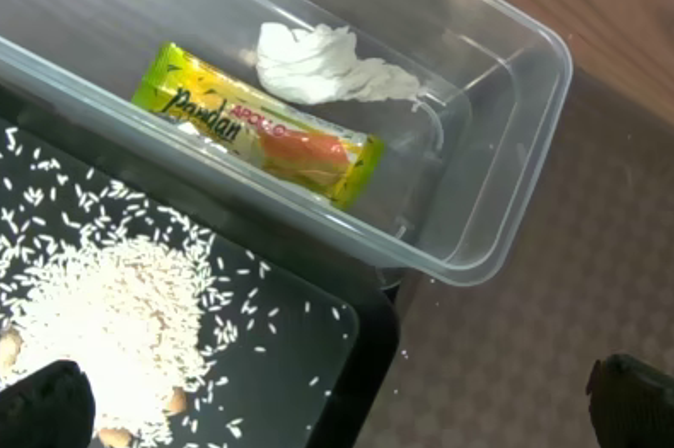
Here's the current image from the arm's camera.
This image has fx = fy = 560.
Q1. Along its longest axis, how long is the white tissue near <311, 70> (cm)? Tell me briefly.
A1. close to 8.5 centimetres

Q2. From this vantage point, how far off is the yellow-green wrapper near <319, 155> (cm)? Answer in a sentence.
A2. The yellow-green wrapper near <319, 155> sits about 31.0 centimetres away.

